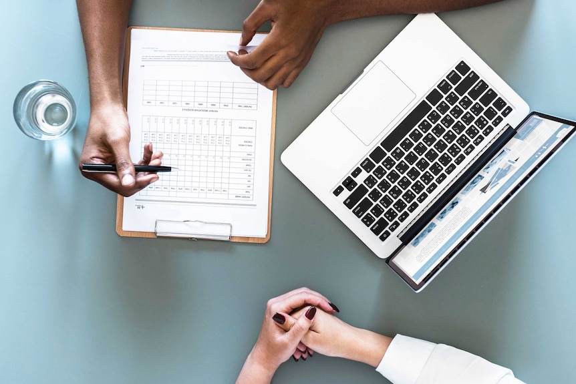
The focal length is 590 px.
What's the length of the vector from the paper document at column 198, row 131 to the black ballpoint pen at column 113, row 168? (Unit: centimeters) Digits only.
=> 14.0
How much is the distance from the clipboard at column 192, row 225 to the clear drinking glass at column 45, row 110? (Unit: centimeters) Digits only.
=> 27.6
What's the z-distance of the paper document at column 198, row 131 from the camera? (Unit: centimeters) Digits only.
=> 87.5
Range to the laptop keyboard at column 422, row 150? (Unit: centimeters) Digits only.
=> 84.6
